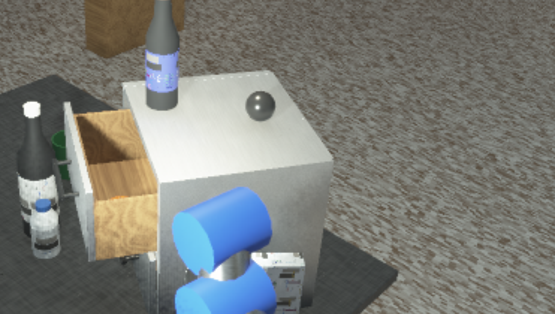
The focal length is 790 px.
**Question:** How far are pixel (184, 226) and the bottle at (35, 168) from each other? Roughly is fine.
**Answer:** 0.6 metres

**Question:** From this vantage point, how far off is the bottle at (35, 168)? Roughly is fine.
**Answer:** 1.6 metres

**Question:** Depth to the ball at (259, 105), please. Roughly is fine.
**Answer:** 1.4 metres

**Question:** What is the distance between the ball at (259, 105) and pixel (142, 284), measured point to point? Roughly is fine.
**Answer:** 0.4 metres

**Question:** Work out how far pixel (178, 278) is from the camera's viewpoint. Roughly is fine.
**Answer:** 1.4 metres

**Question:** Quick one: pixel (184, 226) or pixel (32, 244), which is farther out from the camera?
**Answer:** pixel (32, 244)

